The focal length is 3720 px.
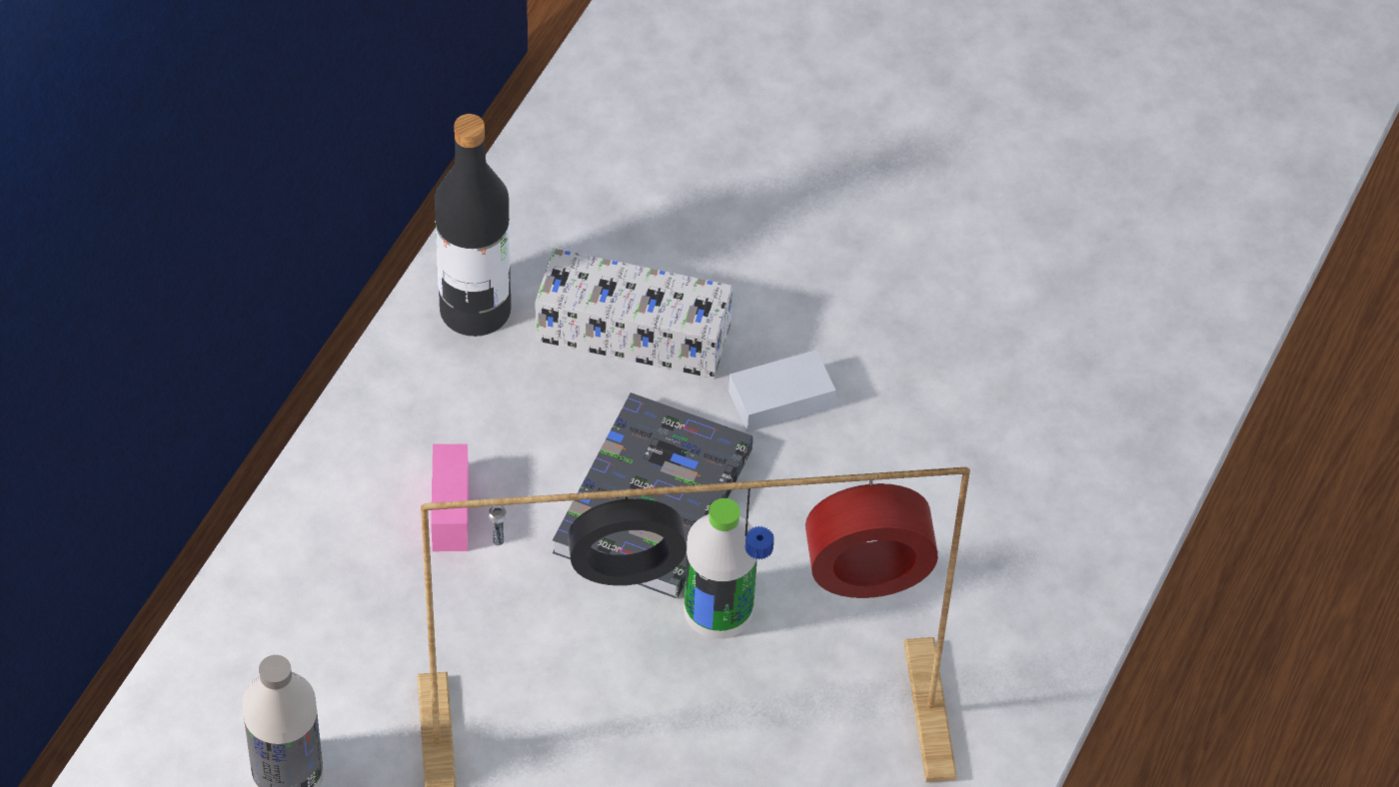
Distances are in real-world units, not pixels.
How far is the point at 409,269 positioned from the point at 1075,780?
3.692 ft

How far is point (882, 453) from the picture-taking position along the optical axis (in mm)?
3851

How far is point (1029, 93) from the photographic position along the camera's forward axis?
13.598 feet

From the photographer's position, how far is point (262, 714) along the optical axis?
11.392ft

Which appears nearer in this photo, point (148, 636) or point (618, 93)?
point (618, 93)

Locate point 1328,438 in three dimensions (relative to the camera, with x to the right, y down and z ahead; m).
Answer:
(0.819, 0.059, 4.841)

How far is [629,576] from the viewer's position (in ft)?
11.063

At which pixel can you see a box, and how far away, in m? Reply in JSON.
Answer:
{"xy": [634, 313], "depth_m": 3.861}

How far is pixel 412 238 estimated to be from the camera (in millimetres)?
4991

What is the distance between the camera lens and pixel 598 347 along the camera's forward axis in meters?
3.905

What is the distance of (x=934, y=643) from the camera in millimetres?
3705

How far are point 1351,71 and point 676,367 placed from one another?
0.873m

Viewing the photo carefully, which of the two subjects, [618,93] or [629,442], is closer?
[629,442]

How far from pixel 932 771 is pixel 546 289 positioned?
66.7cm

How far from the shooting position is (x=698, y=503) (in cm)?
377.9

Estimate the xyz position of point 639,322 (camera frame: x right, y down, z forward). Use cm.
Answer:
(-6.3, -7.4, 385.5)

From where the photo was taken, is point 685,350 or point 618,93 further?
point 618,93

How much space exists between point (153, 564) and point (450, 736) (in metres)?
1.090
